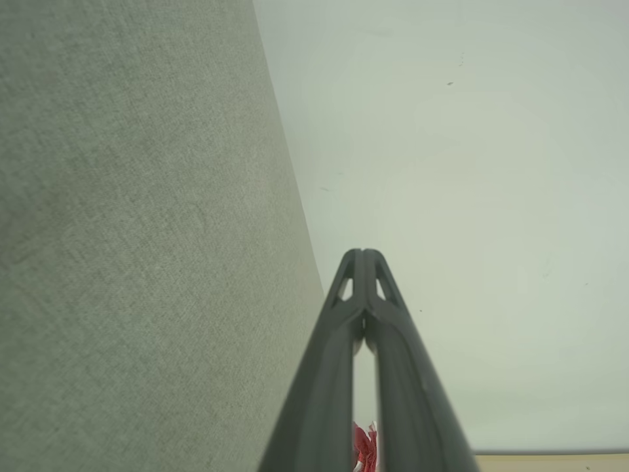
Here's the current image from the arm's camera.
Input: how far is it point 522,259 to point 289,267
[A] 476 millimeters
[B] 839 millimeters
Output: A
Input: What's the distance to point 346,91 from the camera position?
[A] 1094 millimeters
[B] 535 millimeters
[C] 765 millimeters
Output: B
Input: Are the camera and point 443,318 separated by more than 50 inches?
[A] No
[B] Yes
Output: A
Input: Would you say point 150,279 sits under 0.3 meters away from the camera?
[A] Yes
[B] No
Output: A
